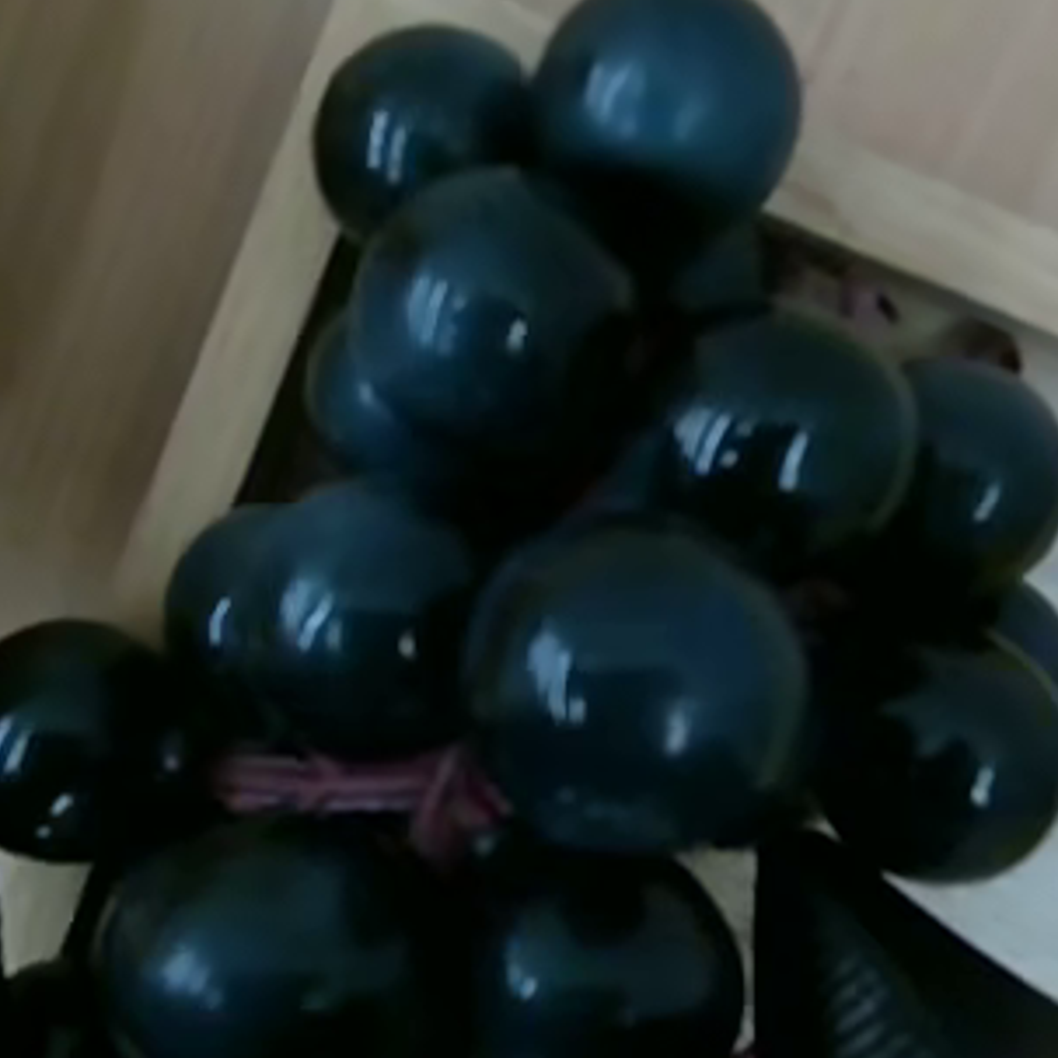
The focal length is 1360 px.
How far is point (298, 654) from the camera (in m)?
0.090
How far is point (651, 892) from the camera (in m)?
0.089
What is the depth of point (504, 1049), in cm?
8.7
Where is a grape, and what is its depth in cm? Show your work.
Pixel: (431, 103)
Edges: (316, 165), (519, 64)
Size in the image = sqrt((519 - 316)**2 + (165 - 64)**2) = 227 px
Real size ~ 1.9 cm
Depth = focal length * real size / size in the image = 1360 * 1.9 / 227 = 11.4 cm
